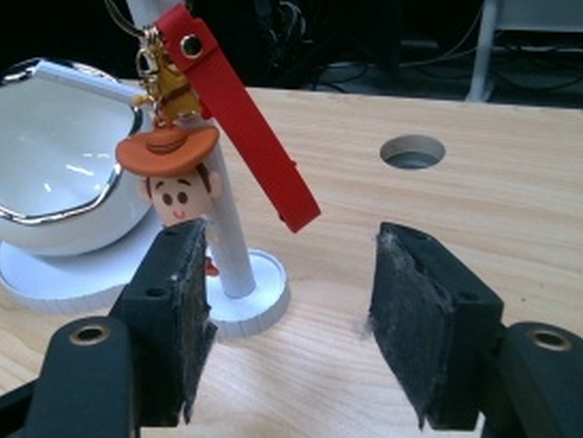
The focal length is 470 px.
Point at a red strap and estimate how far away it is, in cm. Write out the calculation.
Location: (214, 80)
Edges: (222, 127), (256, 105)
Size in the image = √((256 − 222)² + (127 − 105)²) = 40 px
Physical size ≈ 1.6 cm
Depth = focal length × physical size / size in the image = 470 × 1.6 / 40 = 18.8 cm
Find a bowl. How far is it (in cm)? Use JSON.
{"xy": [48, 186], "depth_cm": 35.1}
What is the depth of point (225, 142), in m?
0.433
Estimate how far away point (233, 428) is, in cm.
23.2
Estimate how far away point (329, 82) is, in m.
1.877
